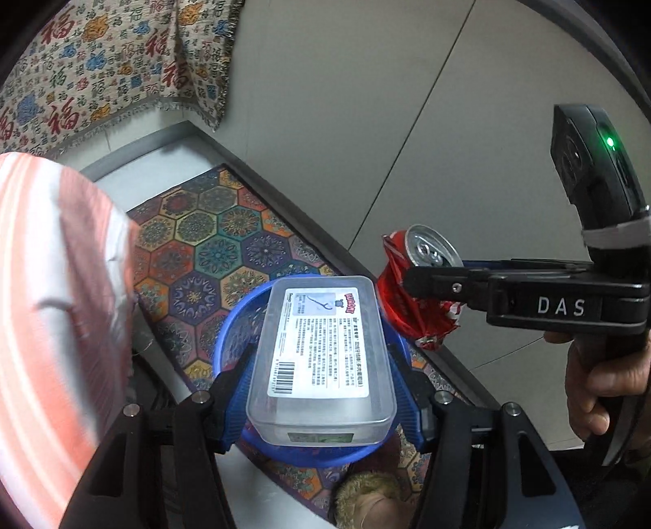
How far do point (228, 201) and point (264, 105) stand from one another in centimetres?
33.0

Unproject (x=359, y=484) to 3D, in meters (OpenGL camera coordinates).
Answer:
(0.073, -0.418, -0.382)

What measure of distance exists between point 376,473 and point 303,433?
467mm

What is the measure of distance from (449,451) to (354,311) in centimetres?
8.3

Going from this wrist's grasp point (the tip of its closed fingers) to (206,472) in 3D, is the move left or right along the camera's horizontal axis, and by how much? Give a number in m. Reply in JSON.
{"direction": "left", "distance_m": 0.028}

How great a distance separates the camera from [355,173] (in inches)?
17.85

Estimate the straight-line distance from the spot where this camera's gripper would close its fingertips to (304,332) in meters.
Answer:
0.019

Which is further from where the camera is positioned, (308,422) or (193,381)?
(193,381)

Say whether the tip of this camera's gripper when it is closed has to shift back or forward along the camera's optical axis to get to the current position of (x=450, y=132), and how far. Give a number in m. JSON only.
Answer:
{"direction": "forward", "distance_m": 0.154}

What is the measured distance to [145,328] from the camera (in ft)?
1.585

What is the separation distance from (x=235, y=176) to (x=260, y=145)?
0.238 m

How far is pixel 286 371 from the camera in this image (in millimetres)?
100

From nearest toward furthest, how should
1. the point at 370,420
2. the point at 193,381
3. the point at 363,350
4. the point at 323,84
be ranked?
the point at 370,420 → the point at 363,350 → the point at 323,84 → the point at 193,381

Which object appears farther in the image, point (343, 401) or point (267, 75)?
point (267, 75)

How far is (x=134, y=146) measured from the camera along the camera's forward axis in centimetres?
67.7

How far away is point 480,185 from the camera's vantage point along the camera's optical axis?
303 millimetres

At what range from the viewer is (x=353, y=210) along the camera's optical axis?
1.694ft

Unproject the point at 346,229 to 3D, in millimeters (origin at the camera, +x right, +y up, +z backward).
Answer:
(51, 116, -570)

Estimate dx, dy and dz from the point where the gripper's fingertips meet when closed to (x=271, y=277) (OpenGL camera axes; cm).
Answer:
(-13.5, 4.1, -50.0)

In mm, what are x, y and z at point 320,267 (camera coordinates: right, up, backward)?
(-11, 35, -685)

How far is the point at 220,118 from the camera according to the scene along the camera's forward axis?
603mm

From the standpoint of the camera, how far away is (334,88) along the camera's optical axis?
355 mm

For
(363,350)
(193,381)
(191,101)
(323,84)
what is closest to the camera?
(363,350)

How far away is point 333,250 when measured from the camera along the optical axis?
2.268 ft

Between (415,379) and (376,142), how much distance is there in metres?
0.407

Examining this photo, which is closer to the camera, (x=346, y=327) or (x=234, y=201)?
(x=346, y=327)

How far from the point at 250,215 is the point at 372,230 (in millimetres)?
385
